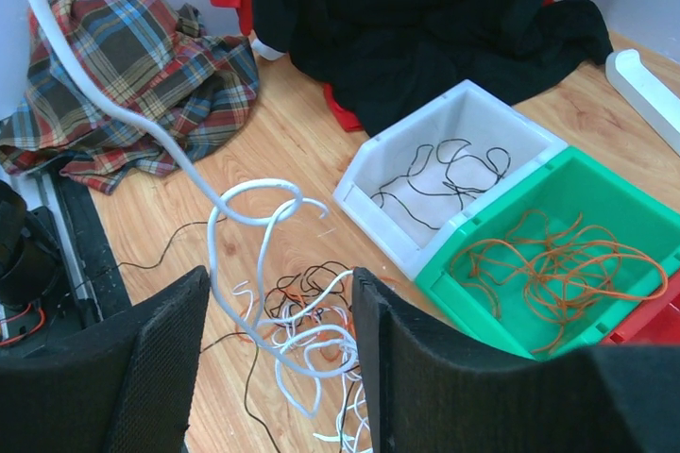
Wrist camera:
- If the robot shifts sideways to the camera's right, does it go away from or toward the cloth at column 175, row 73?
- Away from.
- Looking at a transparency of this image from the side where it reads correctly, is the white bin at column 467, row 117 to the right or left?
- Right.
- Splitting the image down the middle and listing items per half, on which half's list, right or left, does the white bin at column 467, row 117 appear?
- Right.
